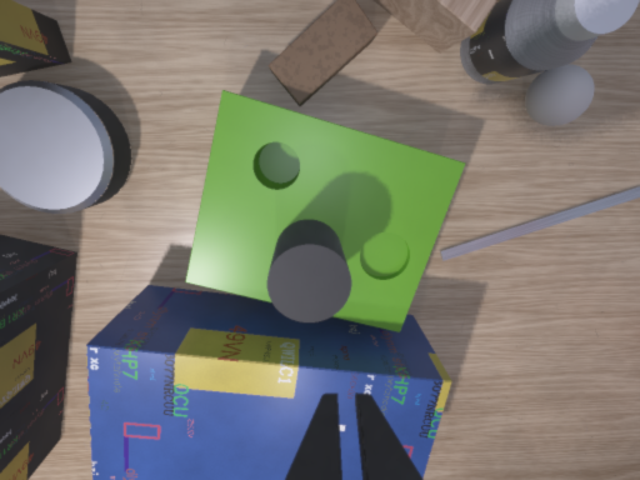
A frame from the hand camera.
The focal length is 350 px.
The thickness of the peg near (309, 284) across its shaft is 45 mm.
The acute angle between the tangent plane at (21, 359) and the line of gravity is 0 deg.
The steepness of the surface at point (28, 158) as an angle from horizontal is 0 deg.
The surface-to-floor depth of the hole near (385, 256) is 6 mm.
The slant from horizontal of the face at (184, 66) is 0 deg.
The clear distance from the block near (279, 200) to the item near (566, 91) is 64 mm.
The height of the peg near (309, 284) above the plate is 55 mm.
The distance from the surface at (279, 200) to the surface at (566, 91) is 198 mm.
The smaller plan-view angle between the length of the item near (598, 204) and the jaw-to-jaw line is 19 deg.
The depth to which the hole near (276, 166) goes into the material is 33 mm.
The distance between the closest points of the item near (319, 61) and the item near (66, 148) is 113 mm.
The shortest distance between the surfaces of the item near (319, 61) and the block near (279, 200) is 6 mm.
